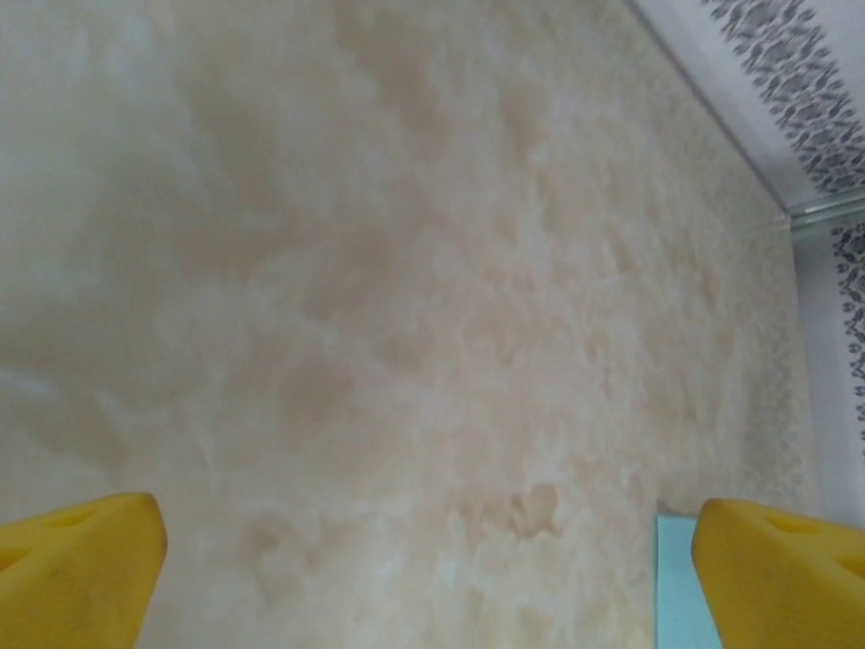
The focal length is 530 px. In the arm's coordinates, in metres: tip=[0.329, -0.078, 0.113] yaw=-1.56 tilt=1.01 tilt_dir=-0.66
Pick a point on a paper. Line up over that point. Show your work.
Paper: at (675, 584)
Spot straight below the gripper: (204, 501)
Error right in the image ~ 0.323 m
Error up in the image ~ -0.061 m
Image right, in the arm's axes = (cos(yaw), sin(yaw)) = (cos(-1.56), sin(-1.56)) = (0.011, -1.000)
Image up, in the arm's axes = (-sin(yaw), cos(yaw)) = (1.000, 0.011)
Move = error right * image right + error up * image up = 0.323 * (0.011, -1.000) + (-0.061) * (1.000, 0.011) = (-0.057, -0.324) m
New position = tip + move = (0.329, -0.078) + (-0.057, -0.324) = (0.272, -0.402) m
Distance to move = sqrt((-0.057)**2 + (-0.324)**2) = 0.329 m
Lined up to begin with (within 0.02 m)? 0.329 >= 0.02, so no
